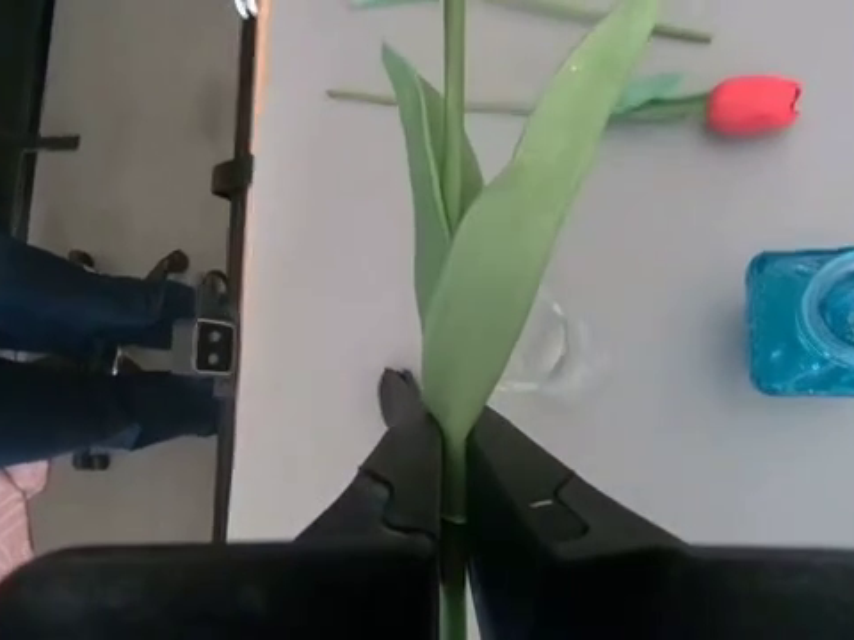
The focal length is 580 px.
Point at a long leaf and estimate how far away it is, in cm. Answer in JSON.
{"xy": [513, 221], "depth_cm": 9.2}
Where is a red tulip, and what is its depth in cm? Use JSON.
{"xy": [749, 109], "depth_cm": 32.4}
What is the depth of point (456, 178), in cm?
10.6
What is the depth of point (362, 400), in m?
0.434
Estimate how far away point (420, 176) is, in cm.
11.0
